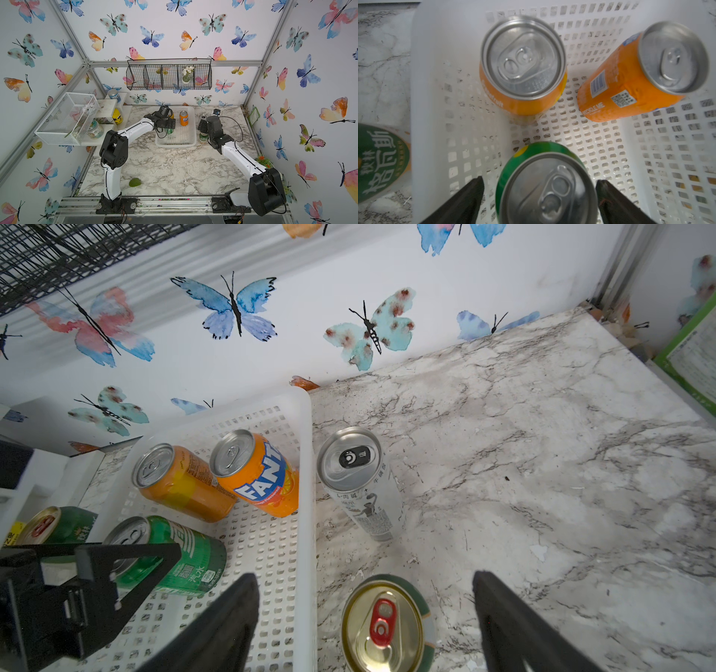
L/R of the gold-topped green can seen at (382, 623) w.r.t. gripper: right
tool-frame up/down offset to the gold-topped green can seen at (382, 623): down: 3.1 inches
